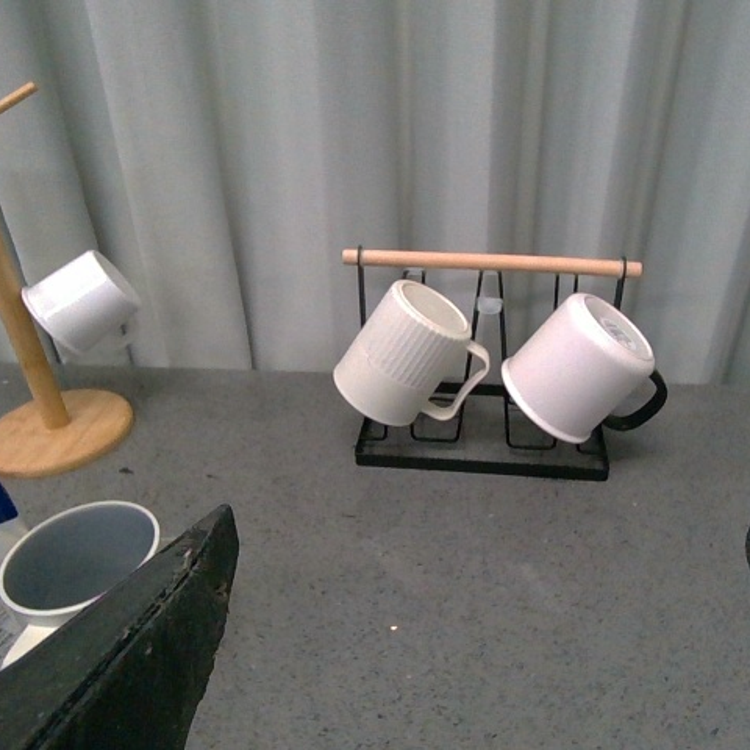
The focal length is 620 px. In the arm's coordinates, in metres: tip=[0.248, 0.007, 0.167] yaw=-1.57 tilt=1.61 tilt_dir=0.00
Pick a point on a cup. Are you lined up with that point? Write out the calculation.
Cup: at (78, 560)
Going straight down, the gripper lands: below the image
Gap right in the image: about -0.222 m
Gap up in the image: about 0.197 m
Image right, in the arm's axes = (cos(yaw), sin(yaw)) = (cos(-1.57), sin(-1.57)) = (0.001, -1.000)
Image up, in the arm's axes = (-sin(yaw), cos(yaw)) = (1.000, 0.001)
Move = gap right * image right + gap up * image up = -0.222 * (0.001, -1.000) + 0.197 * (1.000, 0.001) = (0.197, 0.222) m
Target = tip + move = (0.248, 0.007) + (0.197, 0.222) = (0.445, 0.229) m
Distance to move = sqrt(0.197^2 + 0.222^2) = 0.297 m
Lined up (within 0.02 m)? 0.297 >= 0.02, so no
